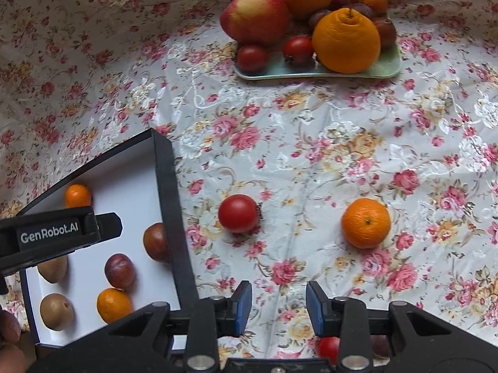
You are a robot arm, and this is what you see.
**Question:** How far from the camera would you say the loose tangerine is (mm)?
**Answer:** about 192 mm

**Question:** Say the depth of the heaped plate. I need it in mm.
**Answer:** about 228 mm

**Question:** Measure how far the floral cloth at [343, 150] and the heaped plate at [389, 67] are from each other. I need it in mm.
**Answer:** about 115 mm

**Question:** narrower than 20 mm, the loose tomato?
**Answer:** no

